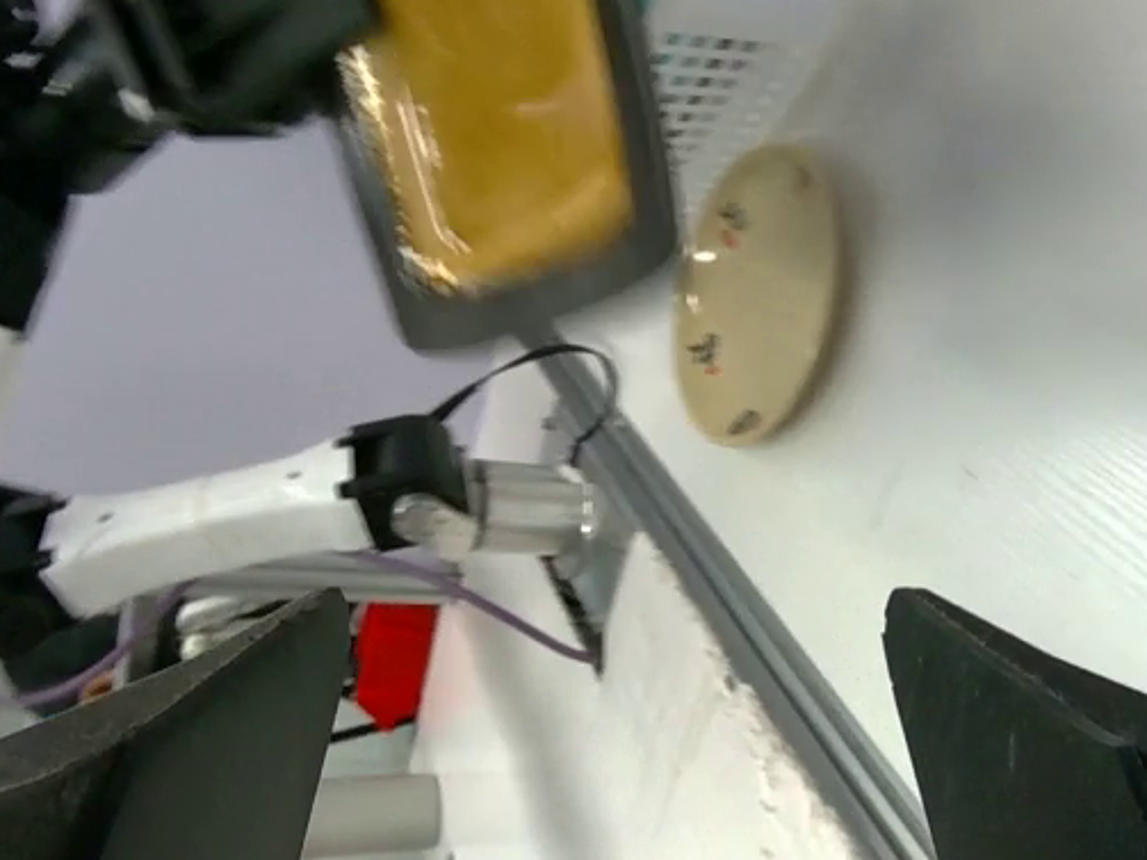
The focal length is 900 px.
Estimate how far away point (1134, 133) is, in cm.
27.4
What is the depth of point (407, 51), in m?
0.282
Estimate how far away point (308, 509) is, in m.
0.559
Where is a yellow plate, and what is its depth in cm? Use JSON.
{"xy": [762, 265], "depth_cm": 45.9}
